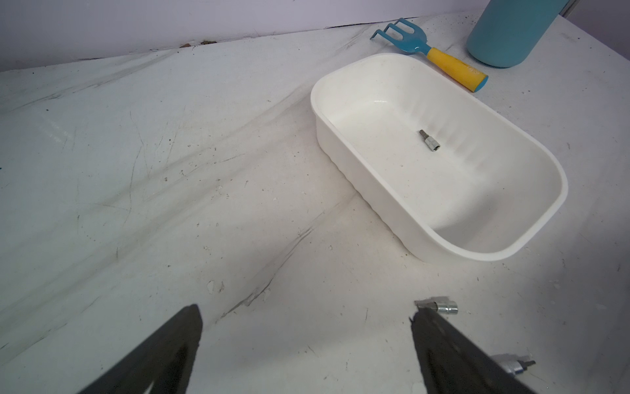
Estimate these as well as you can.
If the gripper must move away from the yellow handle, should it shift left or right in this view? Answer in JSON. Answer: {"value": "left"}
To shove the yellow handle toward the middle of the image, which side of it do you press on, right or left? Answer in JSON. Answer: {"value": "right"}
